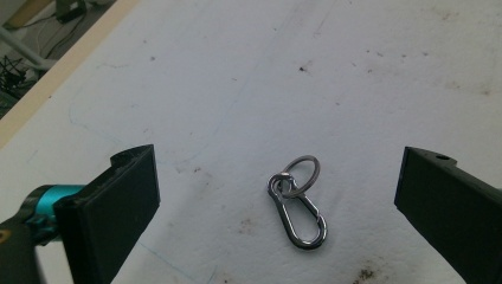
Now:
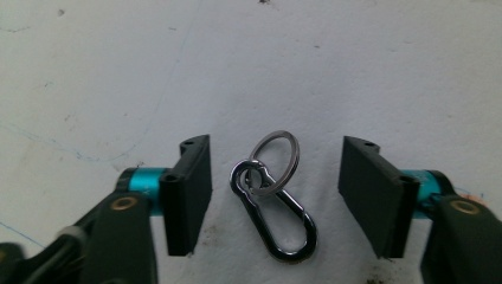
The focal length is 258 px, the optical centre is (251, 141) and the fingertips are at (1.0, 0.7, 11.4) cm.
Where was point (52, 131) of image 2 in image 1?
[132, 139]
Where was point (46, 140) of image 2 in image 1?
[126, 144]
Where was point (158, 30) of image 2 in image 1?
[223, 79]
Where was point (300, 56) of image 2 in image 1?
[325, 108]
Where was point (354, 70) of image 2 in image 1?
[362, 122]
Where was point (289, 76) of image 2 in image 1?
[316, 121]
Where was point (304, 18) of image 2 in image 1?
[330, 84]
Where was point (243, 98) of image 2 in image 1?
[281, 132]
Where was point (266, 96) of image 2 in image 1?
[299, 132]
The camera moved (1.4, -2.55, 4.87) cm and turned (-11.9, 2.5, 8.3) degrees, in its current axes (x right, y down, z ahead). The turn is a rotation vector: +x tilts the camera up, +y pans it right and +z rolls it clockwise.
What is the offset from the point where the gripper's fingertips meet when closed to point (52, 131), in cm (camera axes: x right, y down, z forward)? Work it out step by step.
Same point in image 1: (132, 139)
Lens distortion: small
With the camera's turn undone = (132, 139) rotated by (11.9, -2.5, -8.3) degrees = (113, 103)
Shift in x = 113 - 52 = 61 px
Pixels from centre = 113 - 251 = -138 px
Depth = (focal length * move right - pixels from centre * move ahead) / shift = (258 * 1.4 - (-138) * 4.87) / 61 = (361.2 - (-672.06)) / 61 = 1033.26 / 61 = 16.9 cm
Right of the camera ≈ -13.2 cm
Down from the camera ≈ -0.7 cm
Offset = (right, down, depth) - fingertips = (-13.2, -0.7, 16.9) - (1.0, 0.7, 11.4) = (-14.2, -1.4, 5.5) cm
If I closed now, would that point be between the fingertips? no
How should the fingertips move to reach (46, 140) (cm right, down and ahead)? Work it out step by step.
Same point in image 1: (126, 144)
Lens distortion: small
With the camera's turn undone = (126, 144) rotated by (11.9, -2.5, -8.3) degrees = (108, 109)
Shift in x = 108 - 46 = 62 px
Pixels from centre = 108 - 251 = -143 px
Depth = (focal length * move right - pixels from centre * move ahead) / shift = (258 * 1.4 - (-143) * 4.87) / 62 = (361.2 - (-696.41)) / 62 = 1057.61 / 62 = 17.1 cm
Right of the camera = (x - centre x) * depth / focal length = (46 - 251) * 17.1 / 258 = -13.6 cm
Down from the camera = (y - centre y) * depth / focal length = (140 - 141) * 17.1 / 258 = -0.1 cm
Offset = (right, down, depth) - fingertips = (-13.6, -0.1, 17.1) - (1.0, 0.7, 11.4) = (-14.6, -0.8, 5.7) cm
If I closed now, would that point be between the fingertips? no
